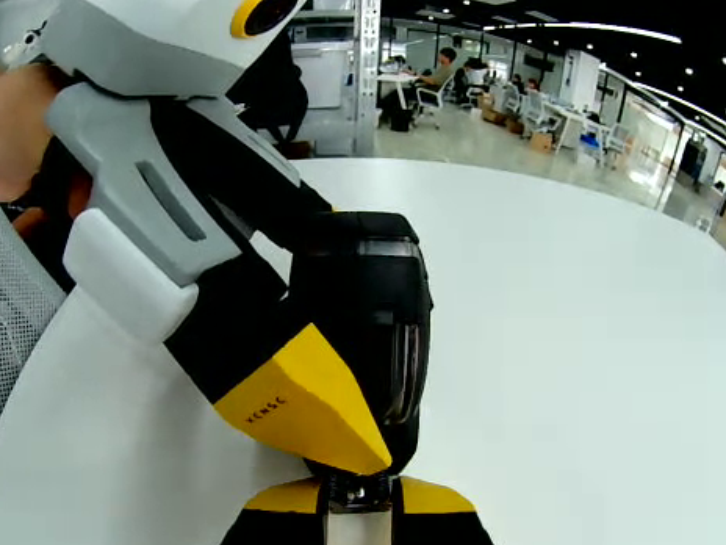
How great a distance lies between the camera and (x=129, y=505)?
96 millimetres

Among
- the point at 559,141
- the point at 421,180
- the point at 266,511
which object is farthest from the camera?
the point at 559,141

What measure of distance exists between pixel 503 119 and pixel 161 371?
17.530 ft

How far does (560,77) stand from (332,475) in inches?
241.95

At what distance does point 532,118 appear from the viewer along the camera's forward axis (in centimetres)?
386.8

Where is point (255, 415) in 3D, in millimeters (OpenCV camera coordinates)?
(-25, 33, 69)

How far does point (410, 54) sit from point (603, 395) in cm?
604.5

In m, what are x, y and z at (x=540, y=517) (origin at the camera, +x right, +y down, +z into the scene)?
(0.082, 0.107, 0.103)

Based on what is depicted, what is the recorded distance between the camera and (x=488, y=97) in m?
4.507

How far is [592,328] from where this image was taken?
0.204 metres

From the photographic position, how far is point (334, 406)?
0.232ft

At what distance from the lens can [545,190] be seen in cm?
44.3

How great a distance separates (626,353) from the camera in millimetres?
184

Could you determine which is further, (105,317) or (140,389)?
(105,317)

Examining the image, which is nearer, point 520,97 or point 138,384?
point 138,384

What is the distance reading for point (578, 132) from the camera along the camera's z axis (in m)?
3.632

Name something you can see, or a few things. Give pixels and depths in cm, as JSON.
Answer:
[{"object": "case", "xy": [366, 329], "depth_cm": 8.6}]

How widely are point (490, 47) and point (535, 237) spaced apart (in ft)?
20.149
